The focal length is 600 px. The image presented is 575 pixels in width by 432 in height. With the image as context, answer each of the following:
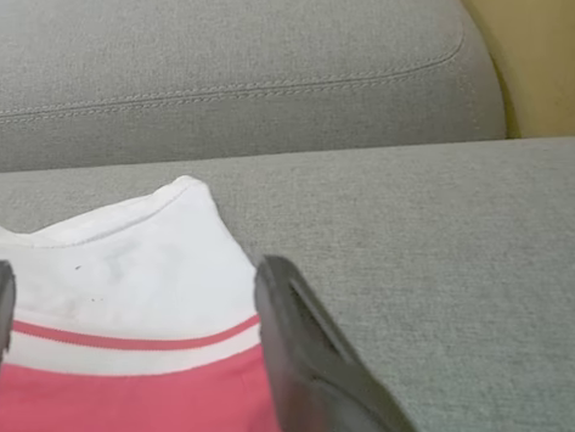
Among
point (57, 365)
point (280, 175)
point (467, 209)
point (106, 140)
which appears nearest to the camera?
point (57, 365)

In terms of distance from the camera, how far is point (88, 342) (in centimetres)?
19.4

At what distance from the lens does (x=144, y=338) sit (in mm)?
197

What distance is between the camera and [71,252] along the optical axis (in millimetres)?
237

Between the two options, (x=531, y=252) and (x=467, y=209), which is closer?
(x=531, y=252)

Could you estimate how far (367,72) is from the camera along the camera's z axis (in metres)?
0.466

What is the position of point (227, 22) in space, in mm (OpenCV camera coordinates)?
(-48, -157, 494)

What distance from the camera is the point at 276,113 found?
45.9cm

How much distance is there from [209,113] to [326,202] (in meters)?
0.210

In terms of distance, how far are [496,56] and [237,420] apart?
45.8 centimetres

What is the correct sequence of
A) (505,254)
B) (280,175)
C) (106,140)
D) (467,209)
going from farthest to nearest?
(106,140), (280,175), (467,209), (505,254)

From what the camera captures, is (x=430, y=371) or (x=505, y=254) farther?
(x=505, y=254)

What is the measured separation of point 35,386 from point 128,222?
96 millimetres

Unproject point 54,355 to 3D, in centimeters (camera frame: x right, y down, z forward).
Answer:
(-7.6, 4.7, 18.7)

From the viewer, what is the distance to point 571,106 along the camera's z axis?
460 millimetres

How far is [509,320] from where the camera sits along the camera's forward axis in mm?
213

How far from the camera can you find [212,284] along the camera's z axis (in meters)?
0.220

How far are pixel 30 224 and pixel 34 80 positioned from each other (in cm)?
24.5

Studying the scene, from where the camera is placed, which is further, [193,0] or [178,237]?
[193,0]

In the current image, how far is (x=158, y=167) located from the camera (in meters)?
0.323

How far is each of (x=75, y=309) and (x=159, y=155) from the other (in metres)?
0.268

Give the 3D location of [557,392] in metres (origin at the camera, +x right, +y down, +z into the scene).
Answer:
(0.073, 0.050, 0.191)
